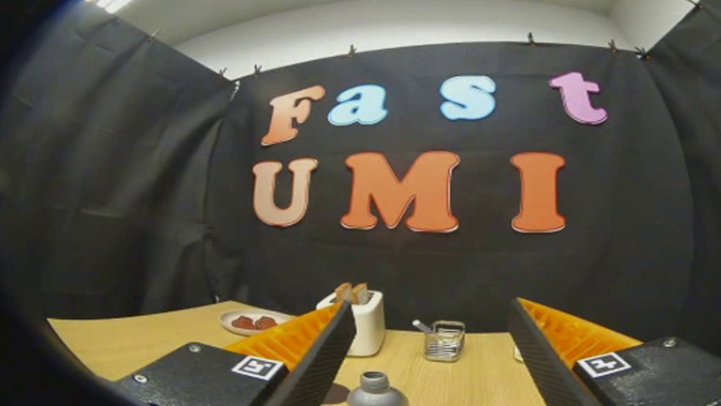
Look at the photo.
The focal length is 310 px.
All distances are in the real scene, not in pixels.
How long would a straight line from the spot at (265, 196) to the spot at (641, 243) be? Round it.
roughly 142 centimeters
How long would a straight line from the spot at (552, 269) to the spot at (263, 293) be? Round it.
roughly 109 centimeters
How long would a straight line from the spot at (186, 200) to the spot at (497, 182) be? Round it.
roughly 115 centimeters
